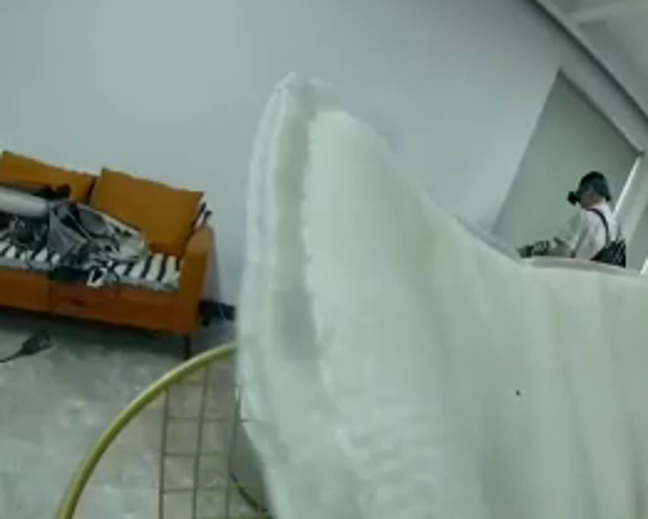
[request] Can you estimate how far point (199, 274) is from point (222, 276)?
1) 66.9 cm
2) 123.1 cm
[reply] 1)
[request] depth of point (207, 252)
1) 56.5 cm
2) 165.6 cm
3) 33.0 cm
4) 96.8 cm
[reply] 2)
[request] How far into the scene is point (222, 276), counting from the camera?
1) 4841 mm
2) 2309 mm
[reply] 2)
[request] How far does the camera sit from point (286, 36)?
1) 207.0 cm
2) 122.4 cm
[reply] 1)
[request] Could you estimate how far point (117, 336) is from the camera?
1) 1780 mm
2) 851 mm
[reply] 1)
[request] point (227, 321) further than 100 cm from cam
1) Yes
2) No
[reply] 1)
